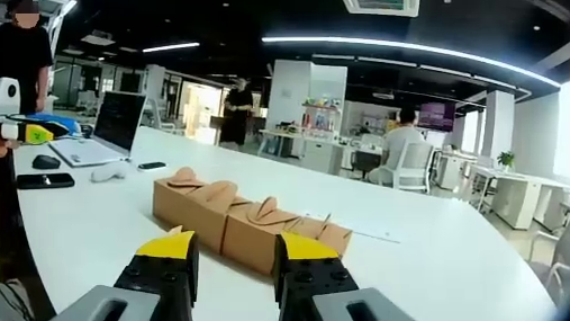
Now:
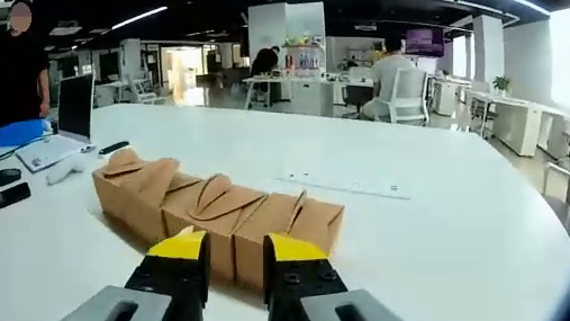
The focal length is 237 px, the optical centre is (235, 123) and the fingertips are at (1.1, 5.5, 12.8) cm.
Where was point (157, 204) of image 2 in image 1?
[224, 211]
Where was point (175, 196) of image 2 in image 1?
[236, 208]
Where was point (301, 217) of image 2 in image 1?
[326, 231]
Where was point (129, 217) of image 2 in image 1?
[185, 221]
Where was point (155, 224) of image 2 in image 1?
[216, 226]
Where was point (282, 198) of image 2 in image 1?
[313, 220]
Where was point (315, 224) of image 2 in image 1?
[335, 236]
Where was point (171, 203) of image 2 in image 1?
[234, 212]
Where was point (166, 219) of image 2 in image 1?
[228, 222]
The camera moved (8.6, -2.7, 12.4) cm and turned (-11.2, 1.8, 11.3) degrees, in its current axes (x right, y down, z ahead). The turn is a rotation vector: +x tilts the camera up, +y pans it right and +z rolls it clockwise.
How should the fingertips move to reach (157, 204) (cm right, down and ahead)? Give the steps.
In image 1: (224, 211)
Lens distortion: too large to triangulate
Estimated depth ≈ 26.8 cm
Right of the camera ≈ -9.6 cm
Down from the camera ≈ 9.9 cm
From the fingertips = (right, down, depth) - fingertips = (-9.6, 9.9, 26.8) - (1.1, 5.5, 12.8) = (-10.7, 4.4, 14.0) cm
Would the fingertips close on that exact spot? no
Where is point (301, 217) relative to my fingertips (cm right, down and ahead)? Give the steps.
In image 1: (326, 231)
Lens distortion: too large to triangulate
Estimated depth ≈ 22.5 cm
Right of the camera ≈ 6.8 cm
Down from the camera ≈ 9.7 cm
From the fingertips = (right, down, depth) - fingertips = (6.8, 9.7, 22.5) - (1.1, 5.5, 12.8) = (5.7, 4.2, 9.7) cm
Would the fingertips close on that exact spot? no
